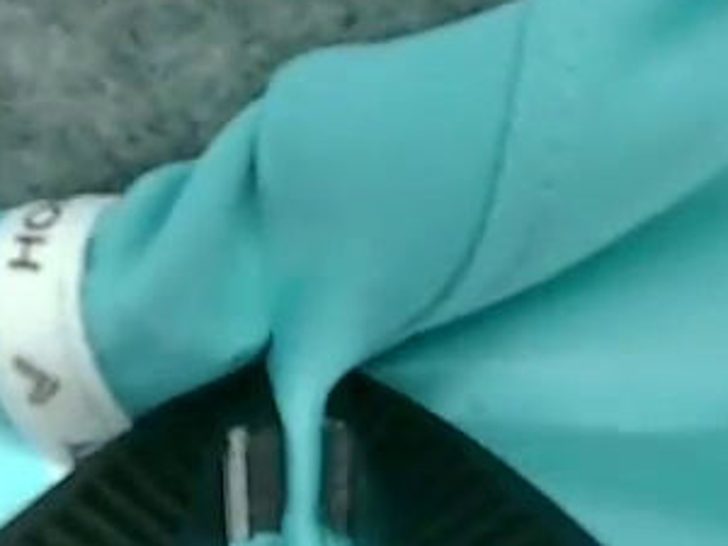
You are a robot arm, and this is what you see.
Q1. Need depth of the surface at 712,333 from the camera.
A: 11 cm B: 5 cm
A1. A

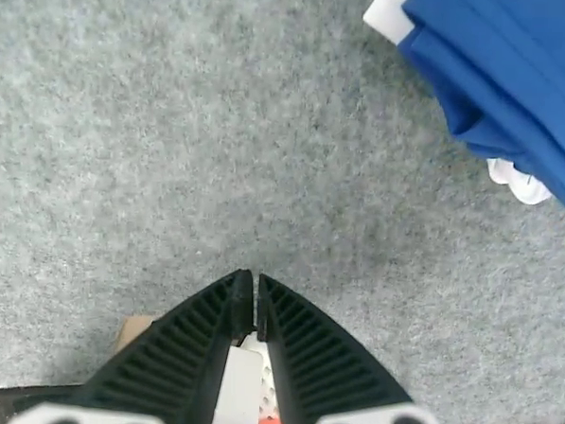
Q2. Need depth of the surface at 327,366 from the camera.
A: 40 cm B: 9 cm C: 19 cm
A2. B

